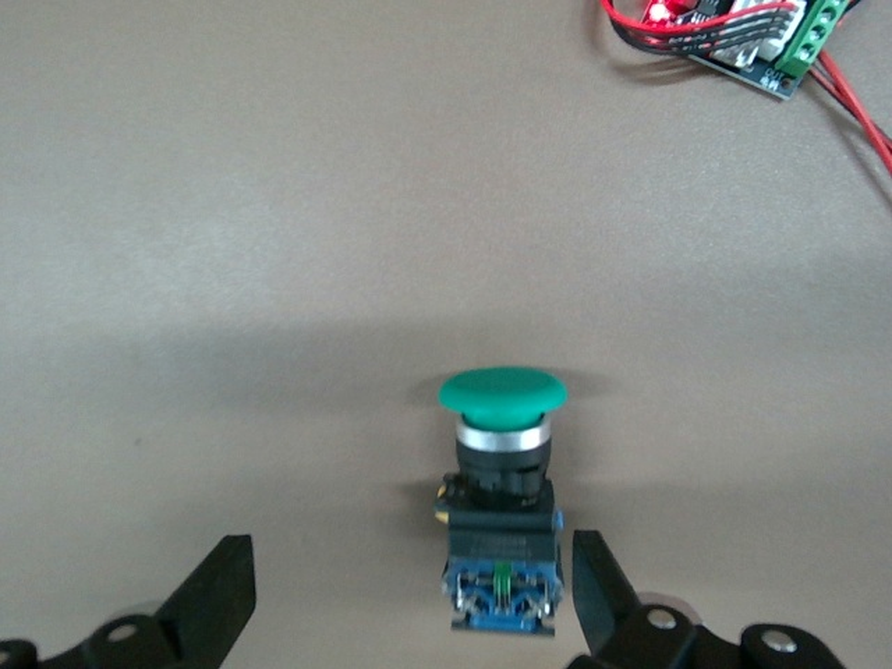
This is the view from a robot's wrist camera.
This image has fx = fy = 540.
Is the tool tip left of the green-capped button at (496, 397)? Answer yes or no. yes
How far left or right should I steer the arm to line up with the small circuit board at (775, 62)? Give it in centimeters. right: 10.3
